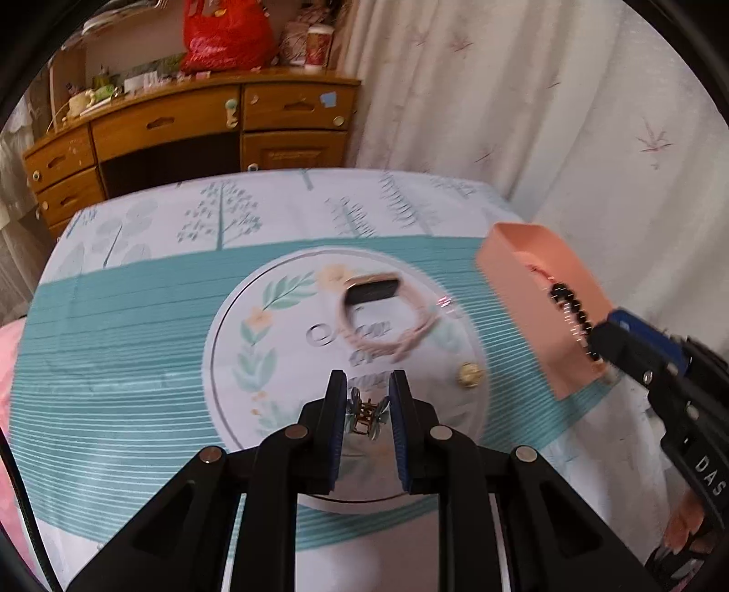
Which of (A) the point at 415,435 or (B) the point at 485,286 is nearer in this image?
(A) the point at 415,435

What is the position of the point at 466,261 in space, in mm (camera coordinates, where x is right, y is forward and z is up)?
(107, 274, 49)

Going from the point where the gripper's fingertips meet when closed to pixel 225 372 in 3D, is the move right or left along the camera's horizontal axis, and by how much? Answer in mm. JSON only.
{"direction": "left", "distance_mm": 87}

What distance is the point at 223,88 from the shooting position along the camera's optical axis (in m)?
0.513

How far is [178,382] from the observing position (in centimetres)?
14.6

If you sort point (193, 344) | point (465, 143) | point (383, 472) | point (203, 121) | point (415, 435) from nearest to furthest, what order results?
point (415, 435) < point (383, 472) < point (193, 344) < point (465, 143) < point (203, 121)

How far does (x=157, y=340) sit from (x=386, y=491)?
0.180 m

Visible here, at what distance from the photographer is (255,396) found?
155mm

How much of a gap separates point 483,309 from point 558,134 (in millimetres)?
363

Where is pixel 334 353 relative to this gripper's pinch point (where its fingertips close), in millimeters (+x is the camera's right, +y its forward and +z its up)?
(-19, 54, 5)

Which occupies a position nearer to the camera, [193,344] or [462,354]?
[193,344]

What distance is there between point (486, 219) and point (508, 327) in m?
0.183

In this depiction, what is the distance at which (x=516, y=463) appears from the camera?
0.061 m

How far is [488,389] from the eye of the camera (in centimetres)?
18.9

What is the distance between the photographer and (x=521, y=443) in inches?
6.53

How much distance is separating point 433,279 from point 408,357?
0.280 feet

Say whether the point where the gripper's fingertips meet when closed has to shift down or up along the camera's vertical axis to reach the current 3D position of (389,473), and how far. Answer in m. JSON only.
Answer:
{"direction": "down", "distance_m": 0.062}

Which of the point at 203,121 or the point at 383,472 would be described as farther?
the point at 203,121

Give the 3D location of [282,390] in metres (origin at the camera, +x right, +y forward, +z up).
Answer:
(-0.049, 0.161, -0.050)

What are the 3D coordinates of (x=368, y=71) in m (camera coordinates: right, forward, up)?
(0.016, 0.613, 0.707)

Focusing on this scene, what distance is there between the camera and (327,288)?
0.215 meters

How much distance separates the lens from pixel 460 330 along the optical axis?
21.8 centimetres

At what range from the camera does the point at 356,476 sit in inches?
5.48

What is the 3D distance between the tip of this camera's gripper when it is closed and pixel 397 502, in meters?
0.079

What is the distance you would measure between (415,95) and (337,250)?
471mm

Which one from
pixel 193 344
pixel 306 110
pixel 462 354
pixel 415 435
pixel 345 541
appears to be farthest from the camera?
pixel 306 110

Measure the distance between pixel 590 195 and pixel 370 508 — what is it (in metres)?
0.417
